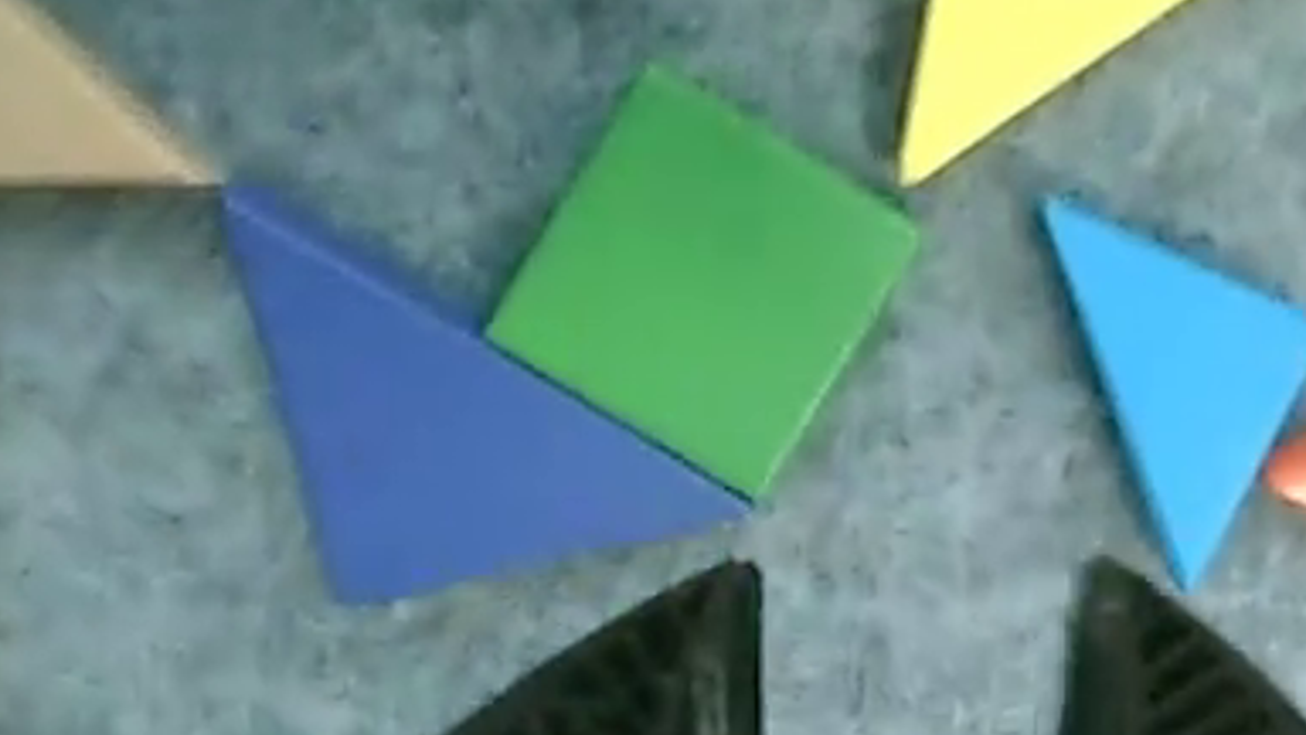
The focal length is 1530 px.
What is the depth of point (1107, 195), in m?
0.17
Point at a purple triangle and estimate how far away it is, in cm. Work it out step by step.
Position in the image: (454, 467)
Edges: (331, 579), (489, 344)
Size in the image = √((489 - 331)² + (579 - 344)²) = 283 px
Real size ≈ 3.2 cm
Distance = focal length · real size / size in the image = 1530 · 3.2 / 283 = 17.3 cm
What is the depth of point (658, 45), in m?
0.17
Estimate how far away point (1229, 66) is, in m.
0.17
